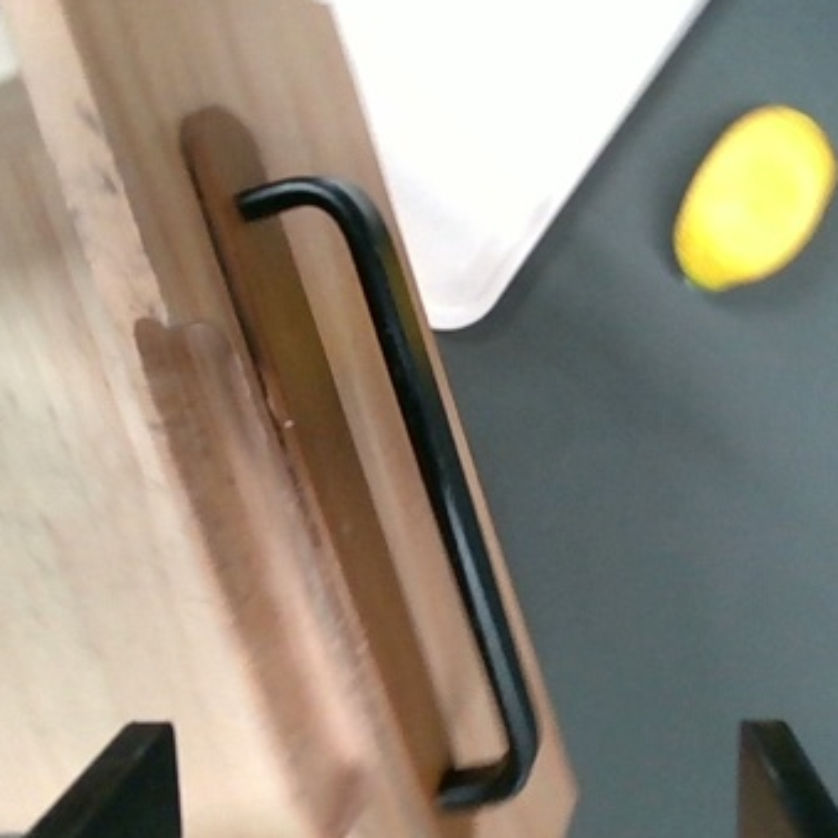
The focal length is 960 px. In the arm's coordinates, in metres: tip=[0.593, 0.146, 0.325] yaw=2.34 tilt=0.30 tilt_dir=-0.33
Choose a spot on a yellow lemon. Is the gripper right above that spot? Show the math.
Yellow lemon: at (762, 186)
Going straight down, the gripper lands at: (675, 342)
Offset right in the picture: about 0.040 m
Offset up in the picture: about 0.077 m
Picture right, in the arm's axes = (cos(yaw), sin(yaw)) = (cos(2.34), sin(2.34)) = (-0.696, 0.718)
Picture up, in the arm's axes = (-sin(yaw), cos(yaw)) = (-0.718, -0.696)
Move = offset right * picture right + offset up * picture up = 0.040 * (-0.696, 0.718) + 0.077 * (-0.718, -0.696) = (-0.083, -0.025) m
New position = tip + move = (0.593, 0.146) + (-0.083, -0.025) = (0.510, 0.121) m
Length of the move = sqrt((-0.083)^2 + (-0.025)^2) = 0.087 m
Lined up (within 0.02 m)? 0.087 >= 0.02, so no
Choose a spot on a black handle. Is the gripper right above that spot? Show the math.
Black handle: at (493, 782)
Going straight down, the gripper lands at: (675, 342)
Offset right in the picture: about -0.017 m
Offset up in the picture: about -0.066 m
Picture right, in the arm's axes = (cos(yaw), sin(yaw)) = (cos(2.34), sin(2.34)) = (-0.696, 0.718)
Picture up, in the arm's axes = (-sin(yaw), cos(yaw)) = (-0.718, -0.696)
Move = offset right * picture right + offset up * picture up = -0.017 * (-0.696, 0.718) + (-0.066) * (-0.718, -0.696) = (0.059, 0.034) m
New position = tip + move = (0.593, 0.146) + (0.059, 0.034) = (0.652, 0.180) m
Length of the move = sqrt(0.059^2 + 0.034^2) = 0.068 m
Lined up (within 0.02 m)? 0.068 >= 0.02, so no
